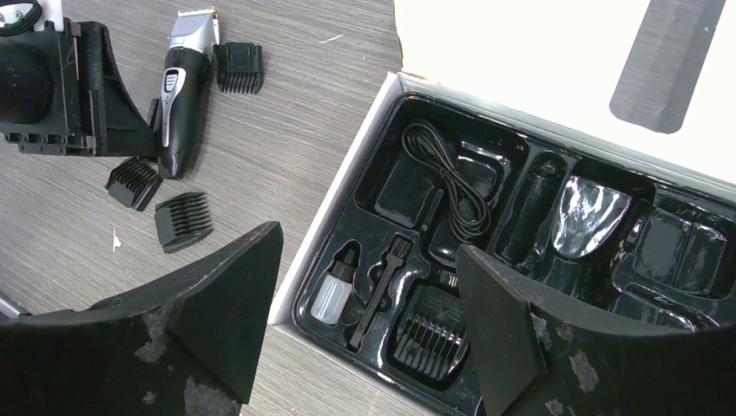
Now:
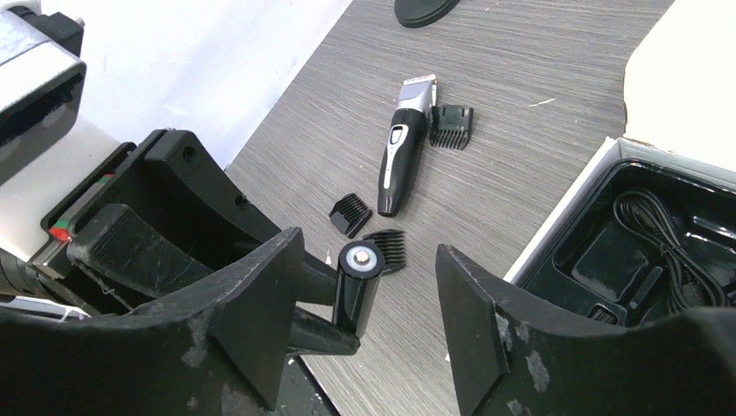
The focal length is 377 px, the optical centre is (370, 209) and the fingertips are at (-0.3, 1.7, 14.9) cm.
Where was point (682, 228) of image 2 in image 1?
[455, 152]
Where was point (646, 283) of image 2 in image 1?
[432, 206]
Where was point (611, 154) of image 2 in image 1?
[394, 89]
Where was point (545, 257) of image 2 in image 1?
[347, 197]
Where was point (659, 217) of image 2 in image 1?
[437, 145]
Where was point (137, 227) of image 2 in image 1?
out of view
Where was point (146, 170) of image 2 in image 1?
out of view
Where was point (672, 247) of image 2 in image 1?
[448, 170]
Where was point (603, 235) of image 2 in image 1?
[397, 167]
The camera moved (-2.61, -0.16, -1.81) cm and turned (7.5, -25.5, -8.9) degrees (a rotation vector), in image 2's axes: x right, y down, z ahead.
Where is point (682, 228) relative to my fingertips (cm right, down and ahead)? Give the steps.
Match in image 1: (455, 152)
Lens distortion: small, but the shift is too small to rely on once the turn is undone
Estimated depth ~ 26.5 cm
Right of the camera ~ 22.3 cm
Down from the camera ~ 1.3 cm
From the fingertips = (right, down, depth) - fingertips = (22.3, 1.3, 26.5) - (-0.3, 1.7, 14.9) = (22.6, -0.4, 11.6) cm
Would the fingertips close on that exact spot? no
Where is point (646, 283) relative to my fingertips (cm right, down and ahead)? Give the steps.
Match in image 1: (432, 206)
Lens distortion: small, but the shift is too small to rely on once the turn is undone
Estimated depth ~ 25.0 cm
Right of the camera ~ 18.6 cm
Down from the camera ~ 5.0 cm
From the fingertips = (right, down, depth) - fingertips = (18.6, 5.0, 25.0) - (-0.3, 1.7, 14.9) = (18.9, 3.3, 10.1) cm
Would the fingertips close on that exact spot? no
